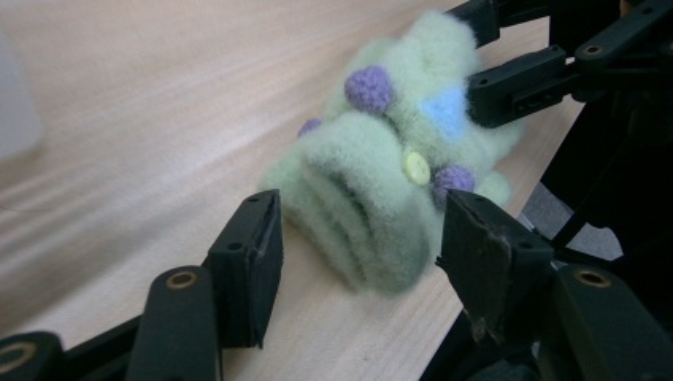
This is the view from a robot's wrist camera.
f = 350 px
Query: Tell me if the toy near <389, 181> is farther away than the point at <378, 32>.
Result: No.
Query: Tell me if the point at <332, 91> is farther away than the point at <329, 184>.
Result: Yes.
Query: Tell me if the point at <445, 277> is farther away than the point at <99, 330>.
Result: Yes.
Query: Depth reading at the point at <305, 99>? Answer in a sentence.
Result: Its depth is about 155 mm.
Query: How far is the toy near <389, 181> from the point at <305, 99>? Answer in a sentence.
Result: The distance is about 67 mm.
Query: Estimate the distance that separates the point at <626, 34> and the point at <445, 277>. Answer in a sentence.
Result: They're about 112 mm apart.
